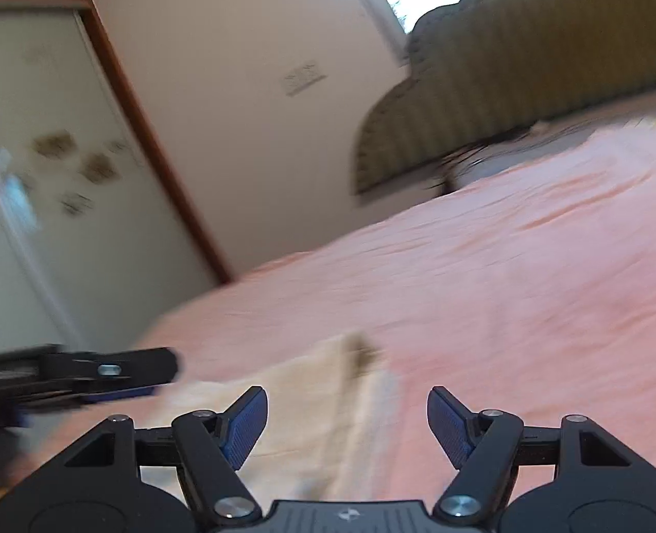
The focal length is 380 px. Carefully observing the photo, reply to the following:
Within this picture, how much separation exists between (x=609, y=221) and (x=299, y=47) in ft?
4.600

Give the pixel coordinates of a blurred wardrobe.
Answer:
(18, 191)

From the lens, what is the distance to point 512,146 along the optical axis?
113.9 centimetres

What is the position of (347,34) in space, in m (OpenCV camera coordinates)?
(0.060, -0.917, 1.323)

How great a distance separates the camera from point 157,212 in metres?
1.647

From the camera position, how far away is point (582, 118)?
3.610 feet

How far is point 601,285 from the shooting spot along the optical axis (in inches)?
11.04

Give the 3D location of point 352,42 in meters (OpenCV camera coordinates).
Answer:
(0.080, -0.880, 1.329)

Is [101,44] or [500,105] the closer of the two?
[500,105]

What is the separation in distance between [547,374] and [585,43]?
1.427 metres

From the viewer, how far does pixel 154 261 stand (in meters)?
1.529

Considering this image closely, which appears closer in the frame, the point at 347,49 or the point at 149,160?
the point at 347,49

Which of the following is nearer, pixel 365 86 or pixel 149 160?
pixel 365 86

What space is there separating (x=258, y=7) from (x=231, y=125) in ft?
1.807

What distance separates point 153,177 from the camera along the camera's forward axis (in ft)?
5.525

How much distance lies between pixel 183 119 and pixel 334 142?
29.10 inches

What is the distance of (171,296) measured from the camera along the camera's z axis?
1.538 metres

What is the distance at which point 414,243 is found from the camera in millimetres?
588
